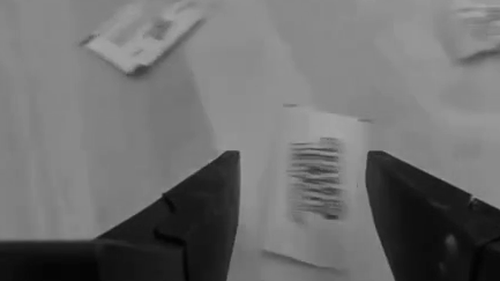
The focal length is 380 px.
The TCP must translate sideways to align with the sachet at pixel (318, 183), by 0.4 in right.
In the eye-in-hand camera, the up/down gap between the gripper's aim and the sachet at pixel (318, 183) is 0.9 in down.
